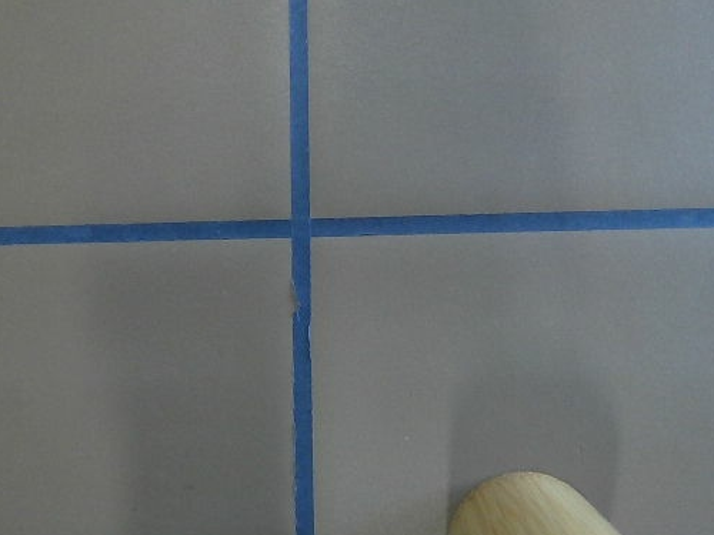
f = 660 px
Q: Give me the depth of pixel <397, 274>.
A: 35.3 cm
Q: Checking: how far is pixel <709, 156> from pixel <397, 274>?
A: 17.3 cm
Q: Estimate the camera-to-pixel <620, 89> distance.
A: 35.4 cm
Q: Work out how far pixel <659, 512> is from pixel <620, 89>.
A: 22.3 cm
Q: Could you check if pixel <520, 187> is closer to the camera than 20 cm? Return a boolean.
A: false
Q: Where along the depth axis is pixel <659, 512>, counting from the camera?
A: 34.5 cm
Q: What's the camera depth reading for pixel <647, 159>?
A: 35.3 cm
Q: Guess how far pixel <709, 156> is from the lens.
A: 35.2 cm
